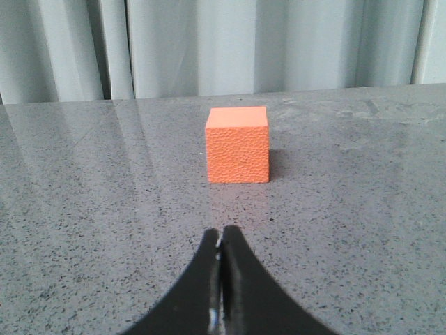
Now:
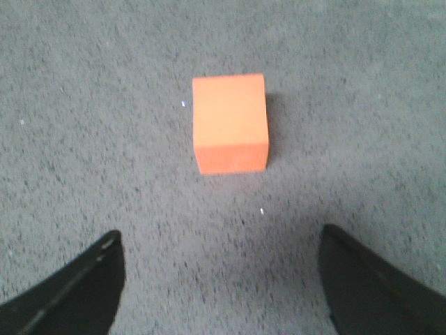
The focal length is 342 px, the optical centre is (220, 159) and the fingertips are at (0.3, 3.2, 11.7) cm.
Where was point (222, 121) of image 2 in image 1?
[231, 119]
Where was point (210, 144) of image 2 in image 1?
[219, 126]
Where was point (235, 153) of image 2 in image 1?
[240, 142]
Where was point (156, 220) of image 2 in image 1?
[159, 206]
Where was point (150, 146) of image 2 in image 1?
[167, 170]
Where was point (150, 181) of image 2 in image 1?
[161, 186]
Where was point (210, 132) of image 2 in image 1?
[220, 123]
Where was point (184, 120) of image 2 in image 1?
[200, 159]
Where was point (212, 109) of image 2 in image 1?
[223, 116]
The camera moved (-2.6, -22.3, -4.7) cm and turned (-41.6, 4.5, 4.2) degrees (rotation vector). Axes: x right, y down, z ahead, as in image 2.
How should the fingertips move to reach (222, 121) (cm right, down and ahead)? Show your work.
Same point in image 1: (231, 119)
Lens distortion: small
With the camera's turn undone = (231, 119) rotated by (41.6, -4.5, -4.2) degrees = (184, -225)
Parallax in y = -225 − 121 = -346 px
Pixels from centre = -225 − 159 = -384 px
Depth = (focal length × move down − pixels from centre × move ahead) / parallax = (342 × (-22.3) − (-384) × (-4.7)) / (-346) = (-7626.6 − 1804.8) / (-346) = -9431.4 / (-346) = 27.3 cm
Right of the camera = (x − centre x) × depth / focal length = (222 − 220) × 27.3 / 342 = 0.2 cm
Down from the camera = (y − centre y) × depth / focal length = (121 − 159) × 27.3 / 342 = -3.0 cm
Offset = (right, down, depth) − fingertips = (0.2, -3.0, 27.3) − (0.3, 3.2, 11.7) = (-0.1, -6.2, 15.6) cm
Between the fingers? no
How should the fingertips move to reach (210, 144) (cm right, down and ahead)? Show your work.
Same point in image 1: (219, 126)
Lens distortion: small
With the camera's turn undone = (219, 126) rotated by (41.6, -4.5, -4.2) degrees = (168, -208)
Parallax in y = -208 − 144 = -352 px
Pixels from centre = -208 − 159 = -367 px
Depth = (focal length × move down − pixels from centre × move ahead) / parallax = (342 × (-22.3) − (-367) × (-4.7)) / (-352) = (-7626.6 − 1724.9) / (-352) = -9351.5 / (-352) = 26.6 cm
Right of the camera = (x − centre x) × depth / focal length = (210 − 220) × 26.6 / 342 = -0.8 cm
Down from the camera = (y − centre y) × depth / focal length = (144 − 159) × 26.6 / 342 = -1.2 cm
Offset = (right, down, depth) − fingertips = (-0.8, -1.2, 26.6) − (0.3, 3.2, 11.7) = (-1.1, -4.4, 14.9) cm
Between the fingers? no
